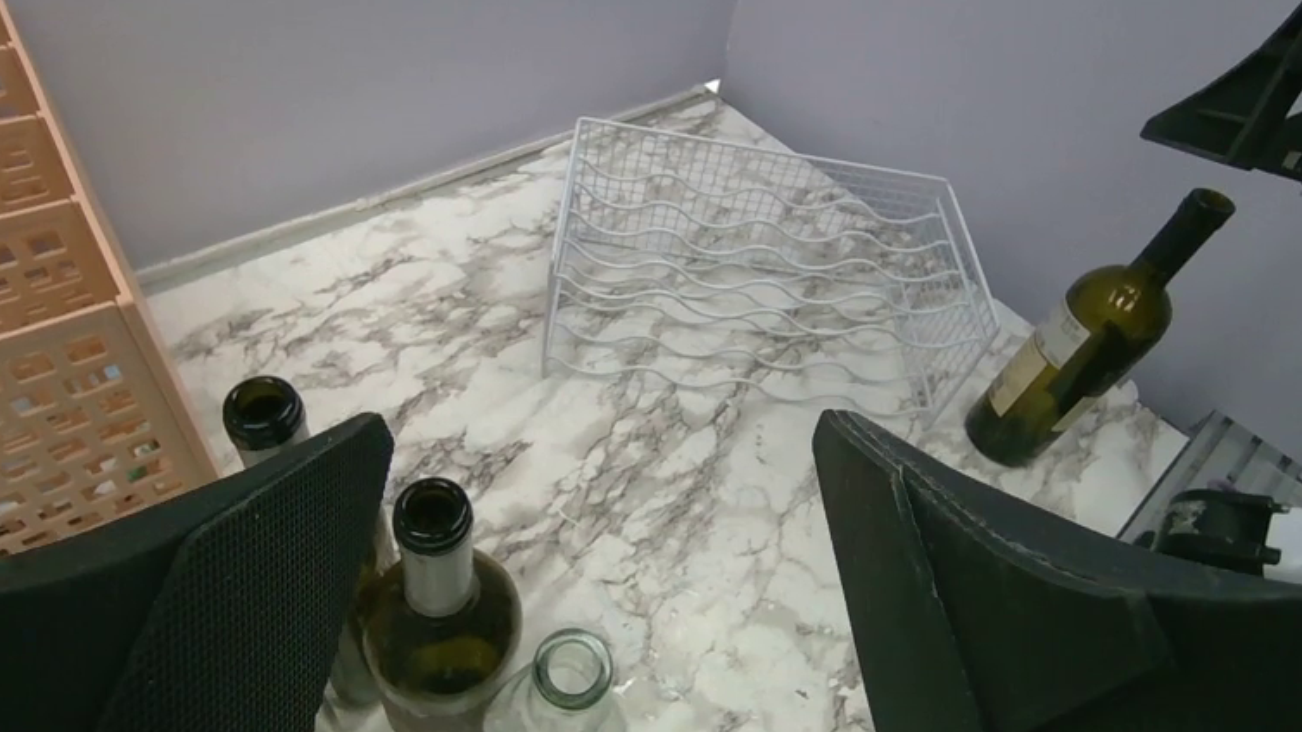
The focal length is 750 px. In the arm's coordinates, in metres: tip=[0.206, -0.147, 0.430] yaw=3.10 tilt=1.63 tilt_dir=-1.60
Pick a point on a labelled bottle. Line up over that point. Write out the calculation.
Labelled bottle: at (572, 660)
Going straight down, the gripper lands at: (545, 690)
Error right in the image ≈ 0.010 m
Error up in the image ≈ 0.018 m
Image right, in the arm's axes = (cos(yaw), sin(yaw)) = (cos(3.10), sin(3.10)) = (-0.999, 0.042)
Image up, in the arm's axes = (-sin(yaw), cos(yaw)) = (-0.042, -0.999)
Move = error right × image right + error up × image up = 0.010 × (-0.999, 0.042) + 0.018 × (-0.042, -0.999) = (-0.011, -0.018) m
New position = tip + move = (0.206, -0.147) + (-0.011, -0.018) = (0.195, -0.165) m
Distance to move = √((-0.011)² + (-0.018)²) = 0.021 m
Lined up already (within 0.02 m)? 0.021 ≥ 0.02, so no
